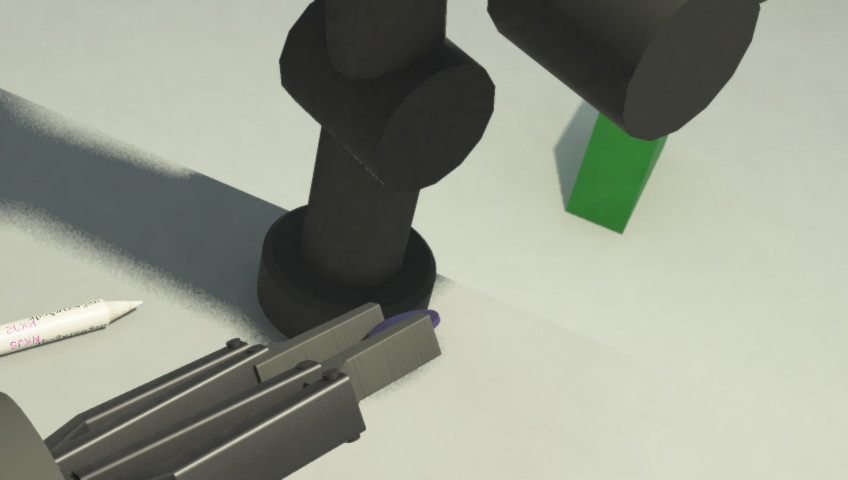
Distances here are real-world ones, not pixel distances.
Query: Distance, the point at (15, 383) to the point at (693, 4)?
Result: 35.9 centimeters
Query: Depth of the point at (742, 378) minus depth of the point at (693, 4)?
Result: 159.8 centimeters
Query: The point at (313, 308) — depth?
Result: 63.5 centimeters
Query: The point at (15, 383) — depth?
Result: 60.4 centimeters
Query: Depth reading at the point at (812, 150)?
Result: 259.5 centimeters
Query: If you measured from the camera, would the point at (474, 102) or the point at (836, 258) be closer?
Result: the point at (474, 102)
